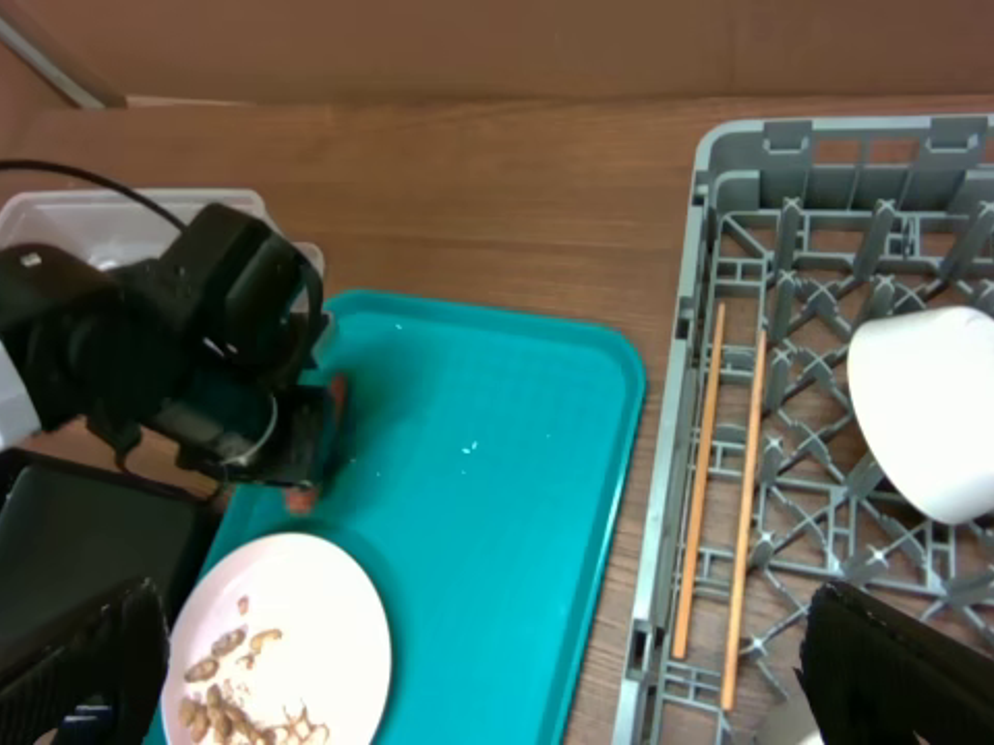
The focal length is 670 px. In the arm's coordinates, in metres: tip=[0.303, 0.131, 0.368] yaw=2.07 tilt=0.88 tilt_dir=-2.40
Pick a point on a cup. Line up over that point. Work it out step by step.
Cup: at (951, 396)
Spot straight below the gripper: (640, 653)
Gap right in the image ≈ 0.162 m
Gap up in the image ≈ 0.114 m
Image right, in the arm's axes = (cos(yaw), sin(yaw)) = (cos(2.07), sin(2.07)) = (-0.479, 0.878)
Image up, in the arm's axes = (-sin(yaw), cos(yaw)) = (-0.878, -0.479)
Move = gap right * image right + gap up * image up = 0.162 * (-0.479, 0.878) + 0.114 * (-0.878, -0.479) = (-0.178, 0.088) m
Target = tip + move = (0.303, 0.131) + (-0.178, 0.088) = (0.125, 0.219) m
Length of the move = sqrt((-0.178)^2 + 0.088^2) = 0.199 m
Lined up already (within 0.02 m)? 0.199 >= 0.02, so no
